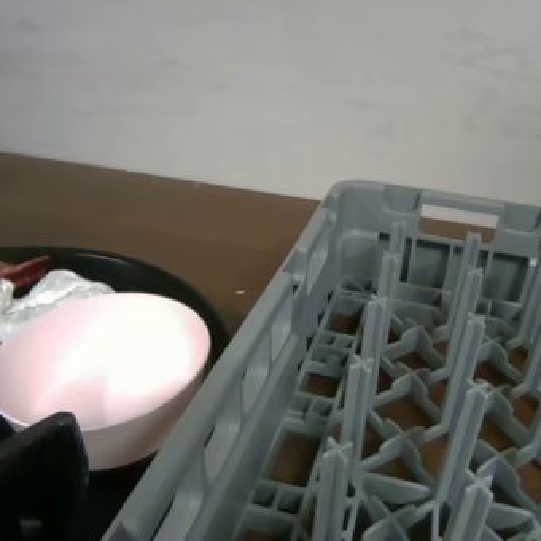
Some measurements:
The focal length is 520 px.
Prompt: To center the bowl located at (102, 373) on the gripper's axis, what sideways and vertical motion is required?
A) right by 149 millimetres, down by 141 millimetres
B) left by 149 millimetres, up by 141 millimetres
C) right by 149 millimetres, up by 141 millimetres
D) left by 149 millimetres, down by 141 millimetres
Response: D

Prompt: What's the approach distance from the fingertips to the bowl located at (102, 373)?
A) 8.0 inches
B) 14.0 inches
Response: A

